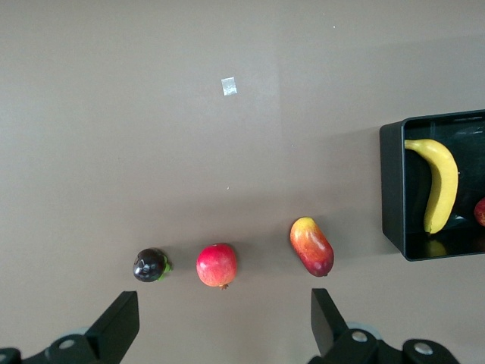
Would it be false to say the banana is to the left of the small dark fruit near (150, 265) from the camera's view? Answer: Yes
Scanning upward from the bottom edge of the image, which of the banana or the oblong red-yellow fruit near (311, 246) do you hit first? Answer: The oblong red-yellow fruit
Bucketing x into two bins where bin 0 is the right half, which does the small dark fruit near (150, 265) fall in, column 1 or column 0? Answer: Column 1
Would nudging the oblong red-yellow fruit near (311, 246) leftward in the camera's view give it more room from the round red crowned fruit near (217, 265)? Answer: No
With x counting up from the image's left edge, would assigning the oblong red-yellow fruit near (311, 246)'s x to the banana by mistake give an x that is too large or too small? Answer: Too small
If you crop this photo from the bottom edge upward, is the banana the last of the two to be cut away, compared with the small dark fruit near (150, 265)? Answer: Yes
